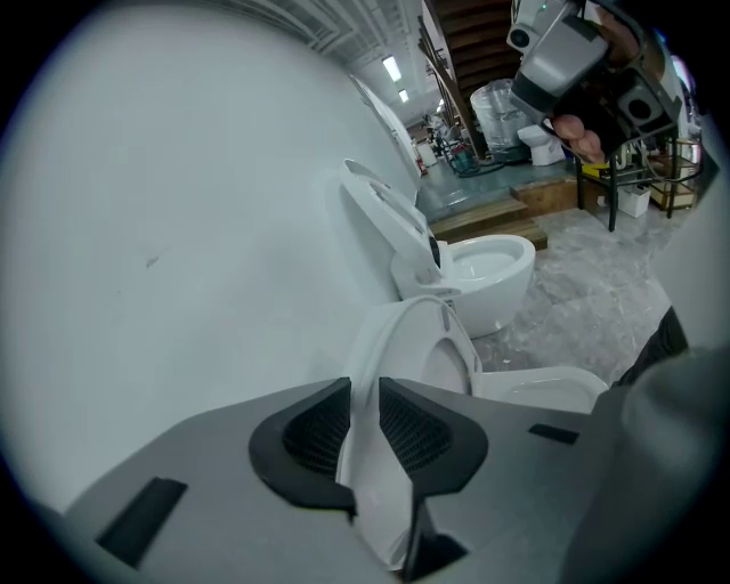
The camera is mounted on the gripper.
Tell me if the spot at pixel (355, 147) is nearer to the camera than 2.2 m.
yes
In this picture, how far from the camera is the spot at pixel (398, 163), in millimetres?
1813 mm
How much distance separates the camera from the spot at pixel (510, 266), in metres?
0.59 m
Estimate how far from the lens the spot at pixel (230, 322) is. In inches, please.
10 in
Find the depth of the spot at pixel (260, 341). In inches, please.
12 in
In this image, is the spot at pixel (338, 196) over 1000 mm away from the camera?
no
